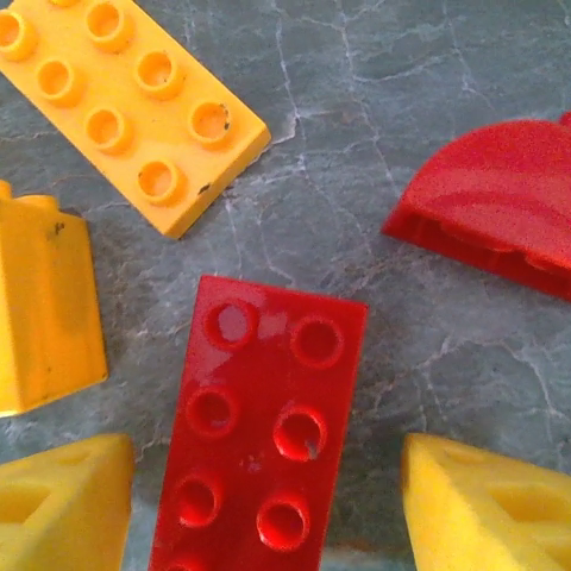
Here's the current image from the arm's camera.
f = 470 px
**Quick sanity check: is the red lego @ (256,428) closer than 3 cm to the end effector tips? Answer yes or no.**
Yes.

